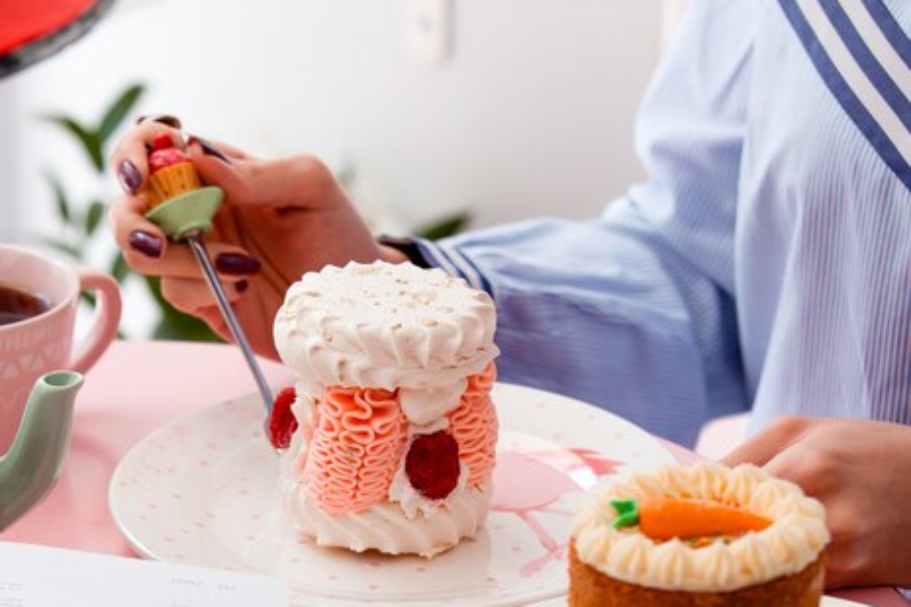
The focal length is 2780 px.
1. Ignore everything else; how wide is the pink and white cake @ column 388, row 408? Use a full sentence.
The pink and white cake @ column 388, row 408 has a width of 7.9 centimetres.
